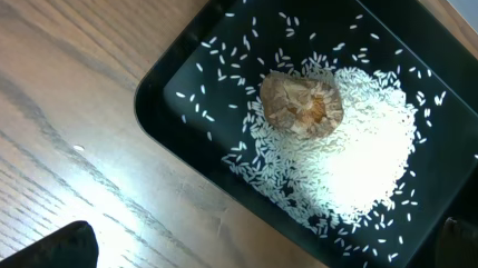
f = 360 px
| remaining end effector advance to the shallow black tray at (467, 187) | 18 cm |
| left or right from the gripper to the shallow black tray at (467, 187) | right |
